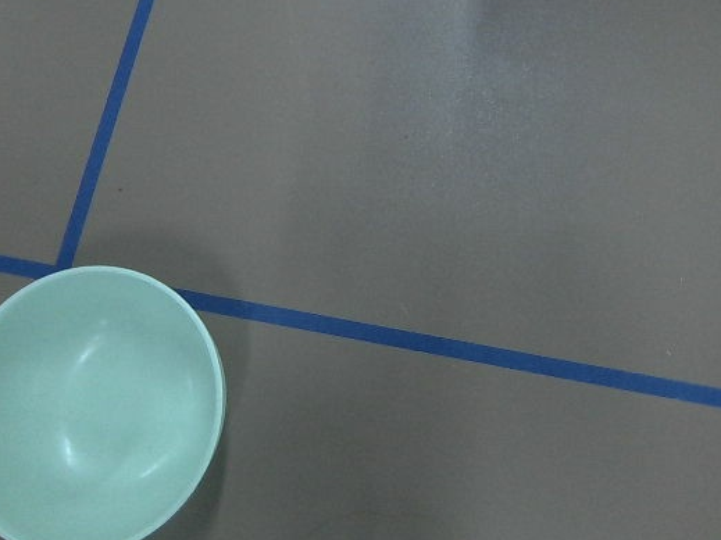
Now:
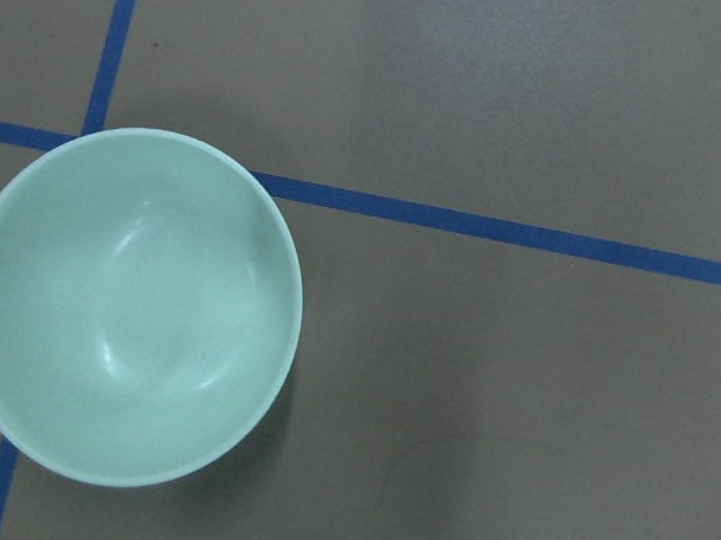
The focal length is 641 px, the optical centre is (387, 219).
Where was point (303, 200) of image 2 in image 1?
[235, 315]
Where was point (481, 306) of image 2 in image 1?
[381, 403]
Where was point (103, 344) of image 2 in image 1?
[65, 440]
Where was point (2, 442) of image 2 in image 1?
out of view
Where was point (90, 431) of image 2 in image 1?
[50, 515]
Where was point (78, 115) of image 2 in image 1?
[54, 247]
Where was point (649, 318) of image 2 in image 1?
[519, 413]
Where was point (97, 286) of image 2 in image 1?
[63, 390]
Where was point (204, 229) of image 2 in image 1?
[153, 342]
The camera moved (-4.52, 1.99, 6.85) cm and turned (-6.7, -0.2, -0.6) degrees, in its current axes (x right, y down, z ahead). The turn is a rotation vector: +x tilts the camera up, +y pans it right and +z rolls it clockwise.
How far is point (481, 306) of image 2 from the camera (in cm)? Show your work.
In image 1: (381, 403)
Lens distortion: small
Corrected for the turn = (381, 403) rotated by (6.7, 0.2, 0.6) degrees = (382, 324)
Parallax in x = 382 - 481 = -99 px
Pixels from centre = 382 - 387 = -5 px
Depth = (focal length * move right - pixels from centre * move ahead) / parallax = (641 * (-4.52) - (-5) * 6.85) / (-99) = (-2897.32 - (-34.25)) / (-99) = -2863.07 / (-99) = 28.9 cm
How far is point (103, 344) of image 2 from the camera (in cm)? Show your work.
In image 1: (65, 440)
Lens distortion: small
Corrected for the turn = (65, 440) rotated by (6.7, 0.2, 0.6) degrees = (76, 356)
Parallax in x = 76 - 103 = -27 px
Pixels from centre = 76 - 387 = -311 px
Depth = (focal length * move right - pixels from centre * move ahead) / parallax = (641 * (-4.52) - (-311) * 6.85) / (-27) = (-2897.32 - (-2130.35)) / (-27) = -766.97 / (-27) = 28.4 cm
